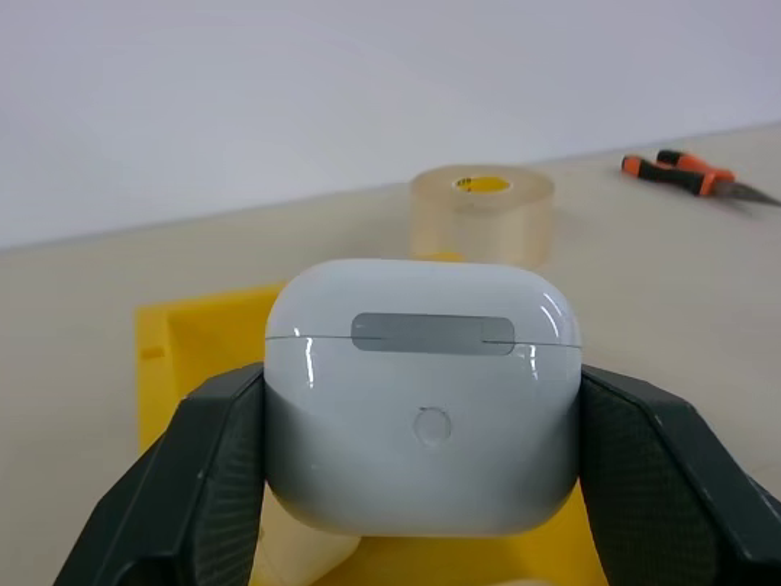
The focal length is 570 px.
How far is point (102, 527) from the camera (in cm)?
6.1
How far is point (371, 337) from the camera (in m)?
0.088
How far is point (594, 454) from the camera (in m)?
0.087
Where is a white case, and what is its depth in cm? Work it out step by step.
Location: (423, 418)
Edges: (267, 397), (574, 397)
Apparent size = 574 - 267 = 307 px
Real size ≈ 4.8 cm
Depth = focal length * real size / apparent size = 570 * 4.8 / 307 = 8.9 cm
